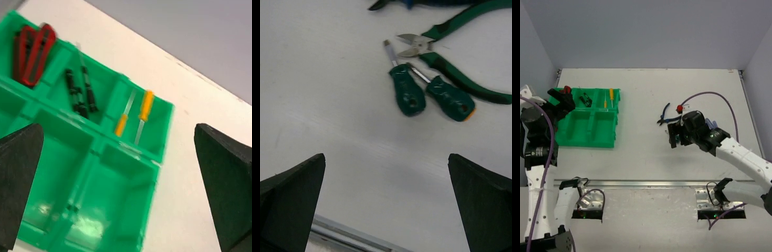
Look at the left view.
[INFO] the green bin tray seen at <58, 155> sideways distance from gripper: 116 mm to the left
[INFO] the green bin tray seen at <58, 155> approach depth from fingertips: 123 mm
